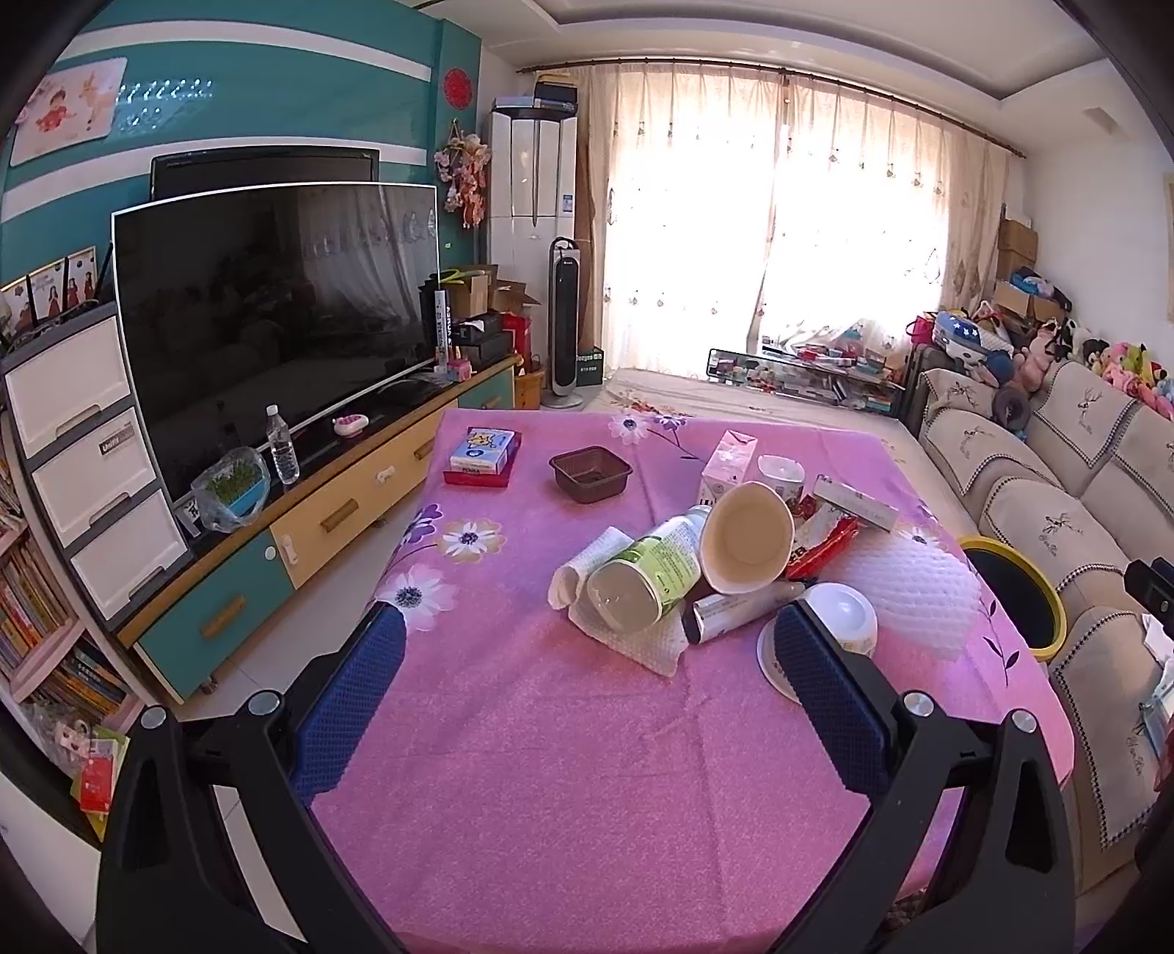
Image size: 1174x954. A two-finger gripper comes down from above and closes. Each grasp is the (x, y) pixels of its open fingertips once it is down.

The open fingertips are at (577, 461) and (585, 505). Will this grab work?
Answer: Yes

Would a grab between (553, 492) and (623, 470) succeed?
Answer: Yes

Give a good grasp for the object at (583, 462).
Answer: [[548, 487], [634, 484]]

